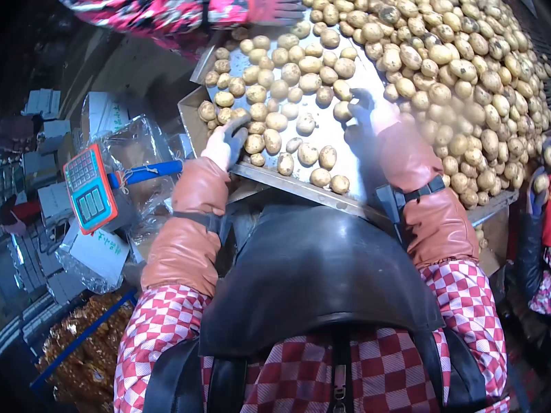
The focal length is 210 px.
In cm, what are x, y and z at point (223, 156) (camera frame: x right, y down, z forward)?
(-10.4, -10.0, 40.9)

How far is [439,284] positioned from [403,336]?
154mm

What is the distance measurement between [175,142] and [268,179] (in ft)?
3.019

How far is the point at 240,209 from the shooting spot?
131.5 centimetres

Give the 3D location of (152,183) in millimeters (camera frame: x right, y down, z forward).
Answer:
(-701, -130, 1049)

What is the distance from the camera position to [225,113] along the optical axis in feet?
1.628

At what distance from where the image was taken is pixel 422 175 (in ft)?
0.896

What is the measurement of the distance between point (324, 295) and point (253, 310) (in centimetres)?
6.5

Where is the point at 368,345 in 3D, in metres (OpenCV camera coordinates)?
(0.066, 0.101, 0.118)

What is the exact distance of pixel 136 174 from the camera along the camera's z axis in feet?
2.240

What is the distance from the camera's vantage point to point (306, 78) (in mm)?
428

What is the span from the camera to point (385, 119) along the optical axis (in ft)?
1.007

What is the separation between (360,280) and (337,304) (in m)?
0.039

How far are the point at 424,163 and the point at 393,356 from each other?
294 mm

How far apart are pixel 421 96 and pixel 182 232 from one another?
564 mm

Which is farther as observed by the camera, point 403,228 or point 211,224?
point 211,224

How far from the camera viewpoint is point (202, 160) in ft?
1.249

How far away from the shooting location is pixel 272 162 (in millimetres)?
538

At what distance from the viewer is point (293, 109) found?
46.8 cm
